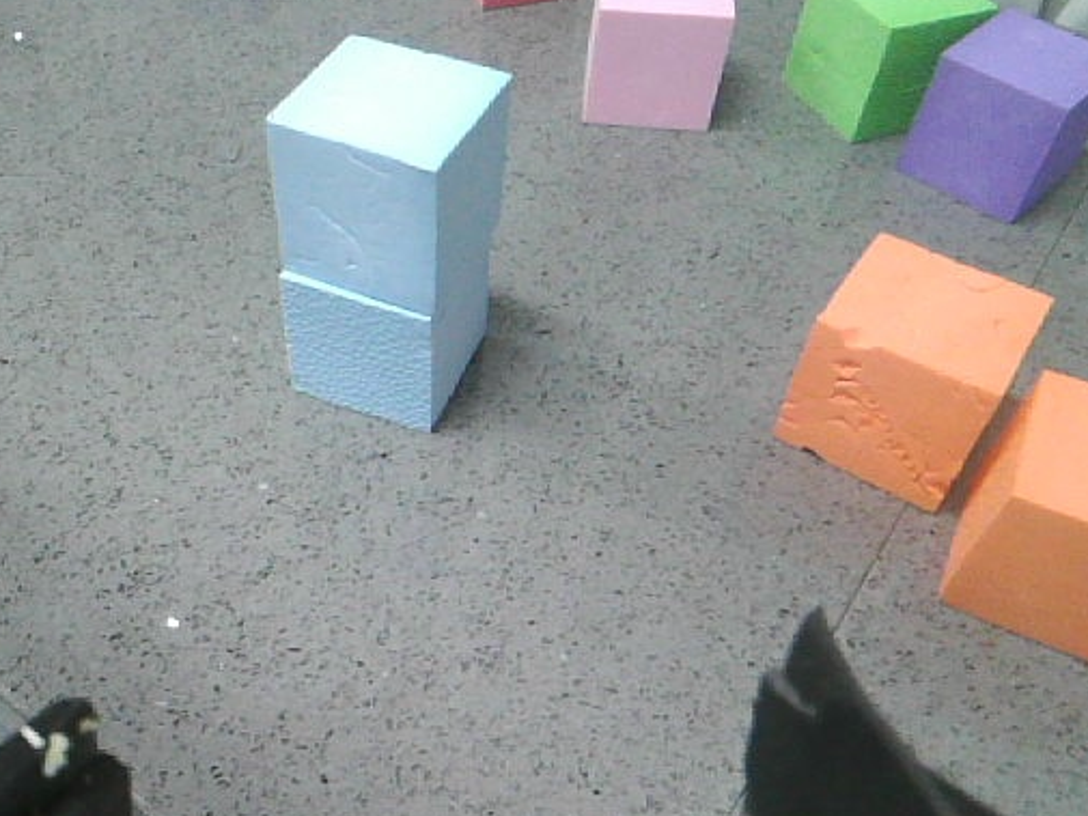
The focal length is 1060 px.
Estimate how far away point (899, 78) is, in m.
0.505
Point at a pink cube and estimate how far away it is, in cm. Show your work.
Position in the image: (660, 37)
Endpoints: (590, 49), (725, 59)
Apparent size = sqrt((725 - 590)**2 + (59 - 49)**2) = 135 px
Physical size ~ 6.3 cm
Depth = focal length * physical size / apparent size = 1060 * 6.3 / 135 = 49.5 cm
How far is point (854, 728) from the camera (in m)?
0.098
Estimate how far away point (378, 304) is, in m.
0.367
